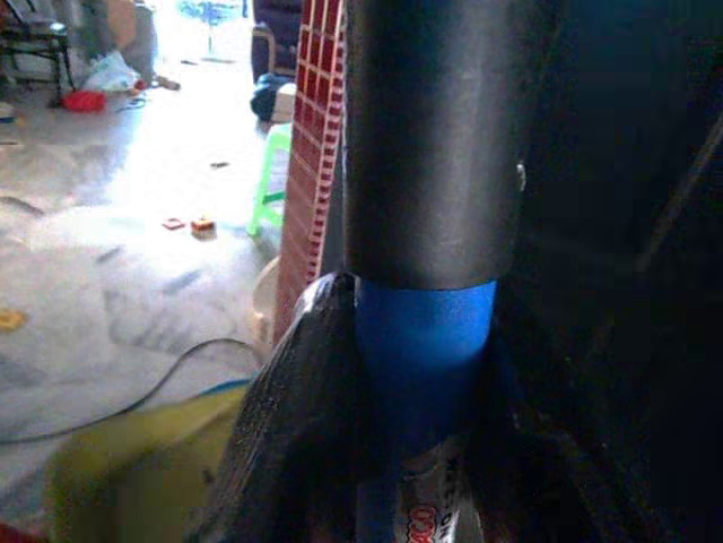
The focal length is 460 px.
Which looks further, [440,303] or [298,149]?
[298,149]

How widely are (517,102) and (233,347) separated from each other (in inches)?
45.81

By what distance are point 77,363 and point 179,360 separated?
0.213 metres

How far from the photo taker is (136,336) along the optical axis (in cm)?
111.5

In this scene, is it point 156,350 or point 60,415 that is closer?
point 60,415

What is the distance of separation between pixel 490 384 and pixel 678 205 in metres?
0.628

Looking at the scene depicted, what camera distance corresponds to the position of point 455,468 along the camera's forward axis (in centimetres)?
7.5

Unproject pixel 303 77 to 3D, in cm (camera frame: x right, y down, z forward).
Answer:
(-9.4, -28.7, 69.2)

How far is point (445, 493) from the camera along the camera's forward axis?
0.077 m

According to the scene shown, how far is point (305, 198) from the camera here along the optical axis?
0.742m

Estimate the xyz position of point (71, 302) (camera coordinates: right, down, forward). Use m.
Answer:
(-0.762, 0.092, 1.177)

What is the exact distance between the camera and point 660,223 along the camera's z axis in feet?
1.916

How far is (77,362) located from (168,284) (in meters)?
0.339

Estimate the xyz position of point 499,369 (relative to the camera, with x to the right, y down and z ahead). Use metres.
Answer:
(0.019, 0.015, 0.065)

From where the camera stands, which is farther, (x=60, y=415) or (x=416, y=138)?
(x=60, y=415)

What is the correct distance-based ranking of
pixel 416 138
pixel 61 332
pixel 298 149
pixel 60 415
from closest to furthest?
pixel 416 138
pixel 298 149
pixel 60 415
pixel 61 332

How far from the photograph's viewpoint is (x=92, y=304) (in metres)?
1.182

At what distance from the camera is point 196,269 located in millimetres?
1382

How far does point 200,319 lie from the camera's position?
3.963ft

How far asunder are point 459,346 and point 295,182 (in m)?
0.738

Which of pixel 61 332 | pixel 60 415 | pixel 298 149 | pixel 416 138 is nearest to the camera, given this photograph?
pixel 416 138

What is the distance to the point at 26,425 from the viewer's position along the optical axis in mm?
880

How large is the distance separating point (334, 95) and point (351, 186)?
0.579 m
